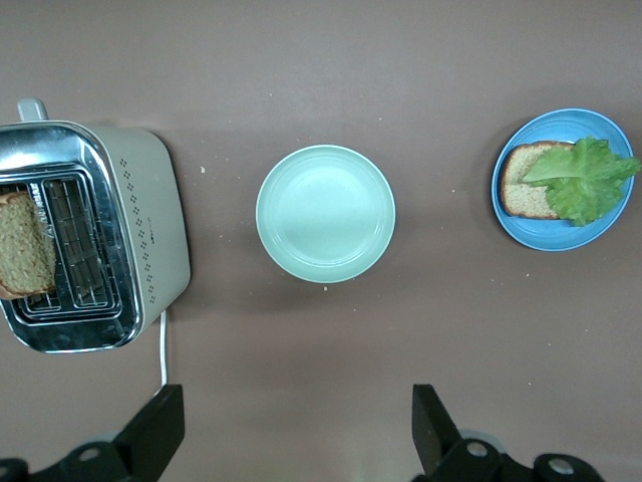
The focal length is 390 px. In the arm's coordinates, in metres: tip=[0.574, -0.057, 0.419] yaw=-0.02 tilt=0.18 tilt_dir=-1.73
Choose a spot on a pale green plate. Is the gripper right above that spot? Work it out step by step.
Pale green plate: at (325, 213)
Spot straight below the gripper: (324, 211)
Gap right in the image ≈ 0.002 m
Gap up in the image ≈ -0.003 m
Image right, in the arm's axes = (cos(yaw), sin(yaw)) = (cos(-0.02), sin(-0.02)) = (1.000, -0.020)
Image up, in the arm's axes = (-sin(yaw), cos(yaw)) = (0.020, 1.000)
Move = gap right × image right + gap up × image up = 0.002 × (1.000, -0.020) + (-0.003) × (0.020, 1.000) = (0.002, -0.003) m
Goal = tip + move = (0.574, -0.057) + (0.002, -0.003) = (0.576, -0.060) m
Length of the move = √(0.002² + (-0.003)²) = 0.004 m
Lined up (within 0.02 m)? 0.004 < 0.02, so yes
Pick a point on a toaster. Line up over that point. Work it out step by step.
Toaster: at (150, 221)
Spot straight below the gripper: (324, 211)
Gap right in the image ≈ -0.203 m
Gap up in the image ≈ 0.012 m (measured in the arm's xy plane; from this camera angle, the point appears below the landing spot)
Image right, in the arm's axes = (cos(yaw), sin(yaw)) = (cos(-0.02), sin(-0.02)) = (1.000, -0.020)
Image up, in the arm's axes = (-sin(yaw), cos(yaw)) = (0.020, 1.000)
Move = gap right × image right + gap up × image up = -0.203 × (1.000, -0.020) + 0.012 × (0.020, 1.000) = (-0.203, 0.016) m
Goal = tip + move = (0.574, -0.057) + (-0.203, 0.016) = (0.371, -0.041) m
Length of the move = √((-0.203)² + 0.016²) = 0.204 m
Lined up before the move (within 0.02 m)? 0.204 ≥ 0.02, so no
